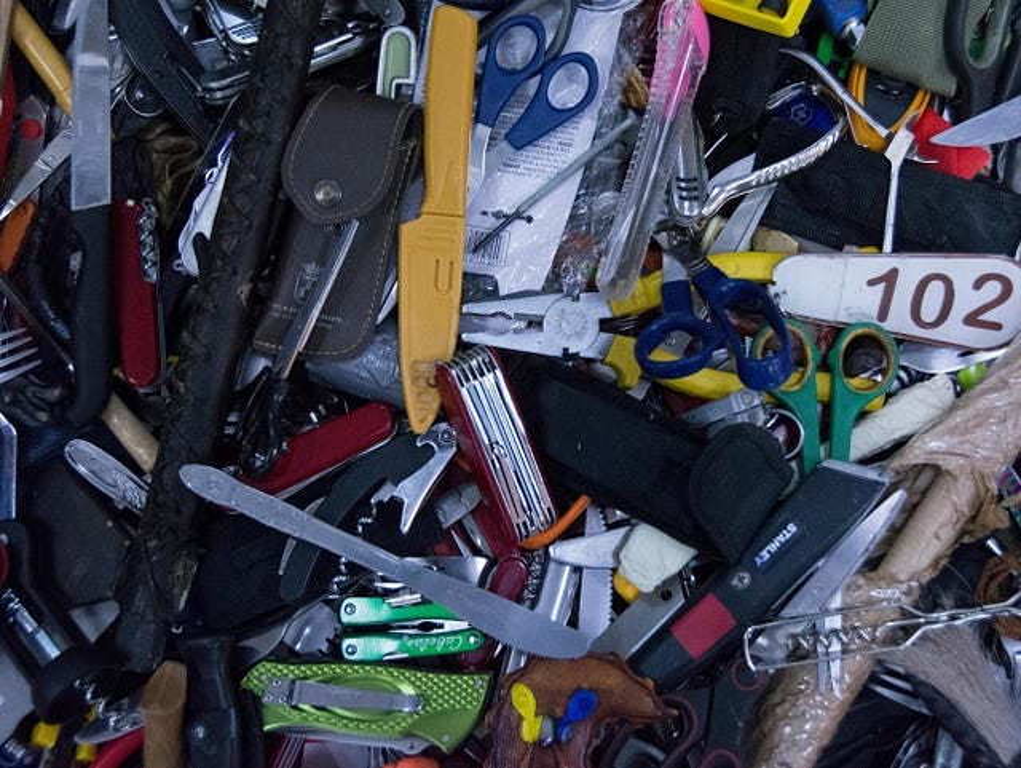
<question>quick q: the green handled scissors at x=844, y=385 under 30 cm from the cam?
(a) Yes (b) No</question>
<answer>(b)</answer>
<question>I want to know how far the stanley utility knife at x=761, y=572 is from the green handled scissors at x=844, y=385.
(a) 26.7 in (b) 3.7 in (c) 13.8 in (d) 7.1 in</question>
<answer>(b)</answer>
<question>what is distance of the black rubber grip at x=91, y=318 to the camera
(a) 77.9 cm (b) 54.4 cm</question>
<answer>(a)</answer>
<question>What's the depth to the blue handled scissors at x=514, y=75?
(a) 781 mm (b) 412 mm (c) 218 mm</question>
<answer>(a)</answer>
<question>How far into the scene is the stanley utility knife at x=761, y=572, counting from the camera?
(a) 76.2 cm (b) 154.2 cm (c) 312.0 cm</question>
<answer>(a)</answer>
